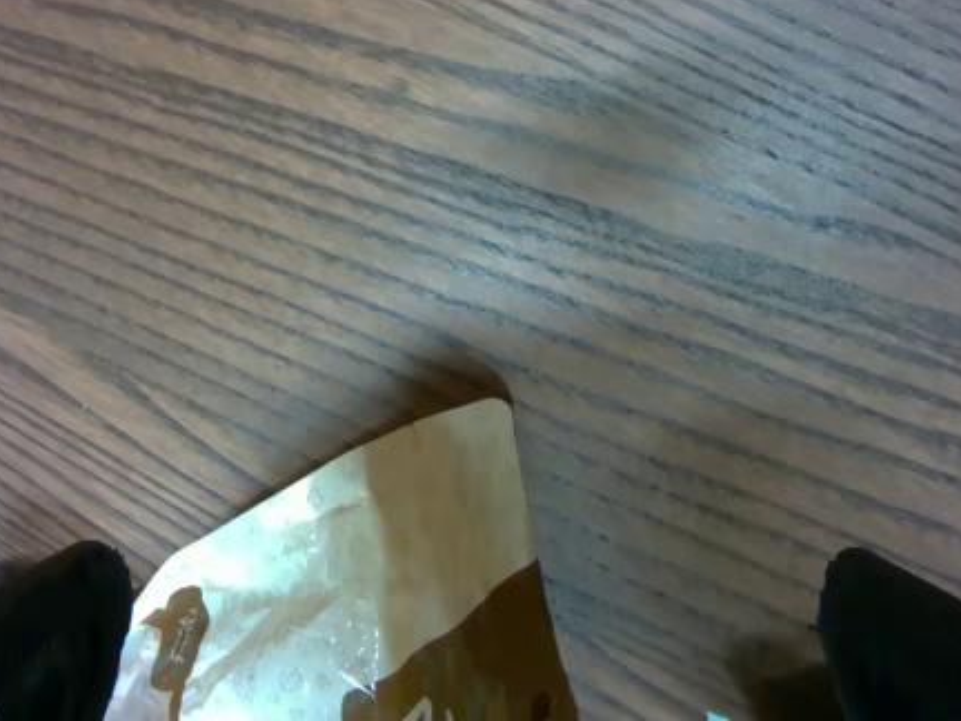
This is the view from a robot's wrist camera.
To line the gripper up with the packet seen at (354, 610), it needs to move 2.5 centimetres left.
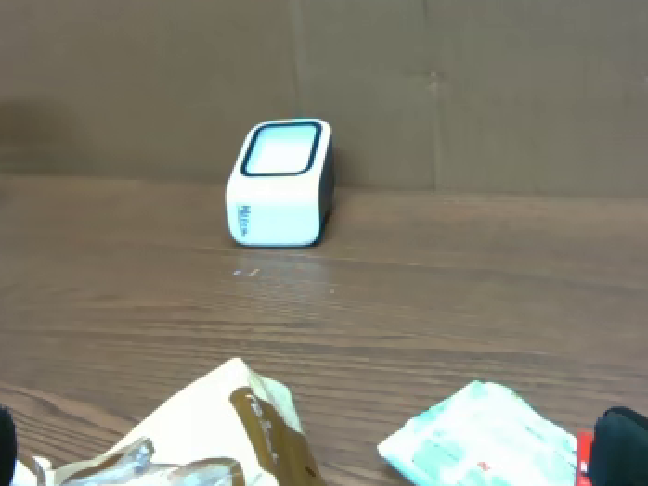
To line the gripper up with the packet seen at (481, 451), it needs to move 8.5 centimetres right.
